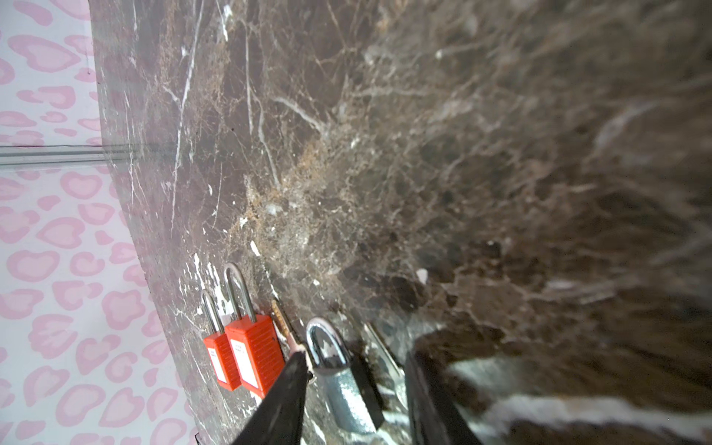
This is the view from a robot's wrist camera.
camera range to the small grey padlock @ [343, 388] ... 11 centimeters
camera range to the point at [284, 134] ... 12 centimeters
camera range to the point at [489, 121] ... 6 centimeters
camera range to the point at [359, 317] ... 11 centimeters
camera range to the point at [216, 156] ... 17 centimeters
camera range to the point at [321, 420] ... 16 centimeters
